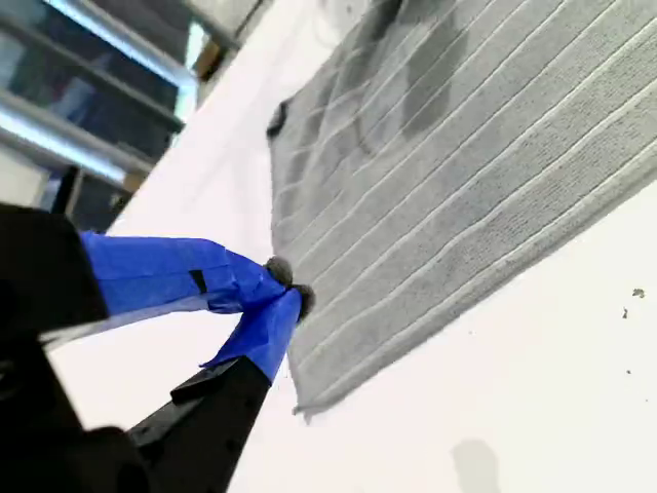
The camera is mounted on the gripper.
Operator: What's farther from the viewpoint: the point at 518,75 or the point at 509,267?
Robot: point at 518,75
Operator: In the actual world, the point at 509,267 is how far from the point at 200,231 in cm? A rough figure will do. Just the number.
Robot: 32
Operator: How far away from the viewer does the point at 493,42 sit in cm? A rough figure will do. Just the number.
Robot: 25
Operator: Checking: how far is the point at 581,354 from my camera right now in cm? A rough figure will do. Just the number.
Robot: 17
Operator: Which one is less deep in the scene, the point at 89,47 or the point at 200,231?
Robot: point at 200,231
Operator: In this image, is the point at 620,334 over 30 cm away from the camera?
Robot: no
